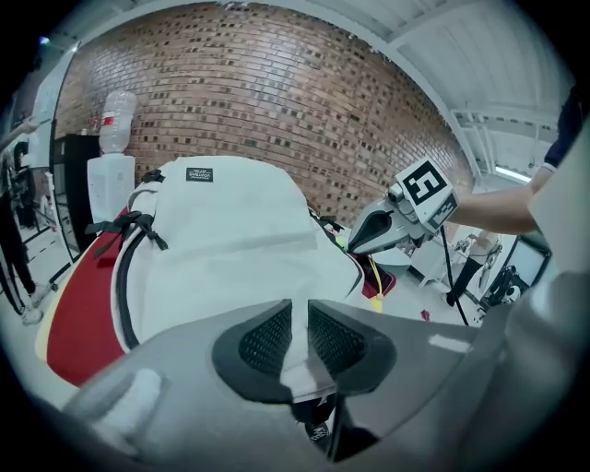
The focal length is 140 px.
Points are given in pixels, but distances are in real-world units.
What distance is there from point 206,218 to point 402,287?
2.11 meters

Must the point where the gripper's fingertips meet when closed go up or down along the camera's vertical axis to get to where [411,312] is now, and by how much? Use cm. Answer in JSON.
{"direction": "down", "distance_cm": 79.1}

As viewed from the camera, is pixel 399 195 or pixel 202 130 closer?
pixel 399 195

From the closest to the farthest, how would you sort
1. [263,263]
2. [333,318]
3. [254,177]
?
[333,318], [263,263], [254,177]

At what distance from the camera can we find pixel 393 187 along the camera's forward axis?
18.9 centimetres

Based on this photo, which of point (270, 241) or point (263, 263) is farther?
point (270, 241)

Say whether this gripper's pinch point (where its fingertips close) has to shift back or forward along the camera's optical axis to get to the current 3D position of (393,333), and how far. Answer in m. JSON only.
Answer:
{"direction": "back", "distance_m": 0.064}

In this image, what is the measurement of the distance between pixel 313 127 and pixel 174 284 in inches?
47.01

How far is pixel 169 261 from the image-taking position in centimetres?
10.6

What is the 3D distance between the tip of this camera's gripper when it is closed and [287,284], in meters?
0.04

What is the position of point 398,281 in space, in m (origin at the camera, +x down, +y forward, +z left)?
(0.674, 1.585, -1.374)

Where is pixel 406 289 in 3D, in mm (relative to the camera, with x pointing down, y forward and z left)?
(735, 1452, -1401)

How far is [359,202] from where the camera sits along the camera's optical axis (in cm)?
126.5

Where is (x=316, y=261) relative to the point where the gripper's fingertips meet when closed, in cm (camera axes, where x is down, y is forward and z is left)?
(-1.3, 7.9, -1.9)

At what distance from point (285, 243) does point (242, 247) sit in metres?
0.06

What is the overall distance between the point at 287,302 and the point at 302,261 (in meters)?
0.08

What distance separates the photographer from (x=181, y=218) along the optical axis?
0.15 meters

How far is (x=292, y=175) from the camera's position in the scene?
104.5 cm

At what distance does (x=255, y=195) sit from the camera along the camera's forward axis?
0.743ft

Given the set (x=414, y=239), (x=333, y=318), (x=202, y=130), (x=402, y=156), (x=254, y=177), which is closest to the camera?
(x=333, y=318)

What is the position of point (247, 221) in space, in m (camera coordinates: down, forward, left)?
(-0.015, 0.192, 0.071)

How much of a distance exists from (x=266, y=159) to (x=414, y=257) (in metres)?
2.33

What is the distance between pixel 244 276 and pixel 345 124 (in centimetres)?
129.6

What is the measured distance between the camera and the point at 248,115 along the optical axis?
0.78m

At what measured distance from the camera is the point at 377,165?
113.5 centimetres

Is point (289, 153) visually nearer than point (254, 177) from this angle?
No

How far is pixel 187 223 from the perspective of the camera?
0.497ft
